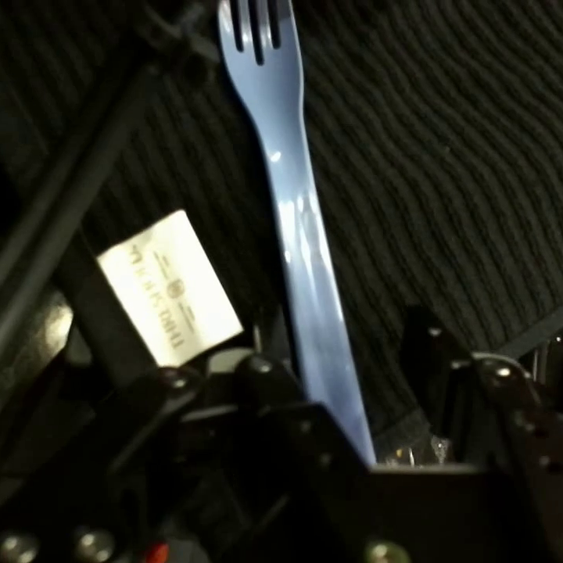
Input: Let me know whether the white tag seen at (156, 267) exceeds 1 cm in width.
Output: Yep.
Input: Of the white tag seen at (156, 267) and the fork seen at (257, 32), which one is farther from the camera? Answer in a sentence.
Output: Between the fork seen at (257, 32) and the white tag seen at (156, 267), the one lying at greater depth is the fork.
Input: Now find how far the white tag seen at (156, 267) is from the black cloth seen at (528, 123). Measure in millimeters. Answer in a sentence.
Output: The distance separating the black cloth seen at (528, 123) and the white tag seen at (156, 267) is roughly 140 mm.
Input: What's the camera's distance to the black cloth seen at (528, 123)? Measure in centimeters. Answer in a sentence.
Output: In camera coordinates, the black cloth seen at (528, 123) has a depth of 20.2 cm.
